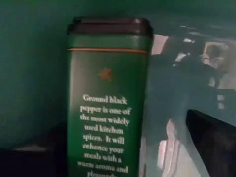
what move, relative to the hand itself, reaches the green tin @ <109, 98>
Give it in centimetres. Just the number. Use signs: + is right and up and forward.
(-1.7, 3.2, -4.2)
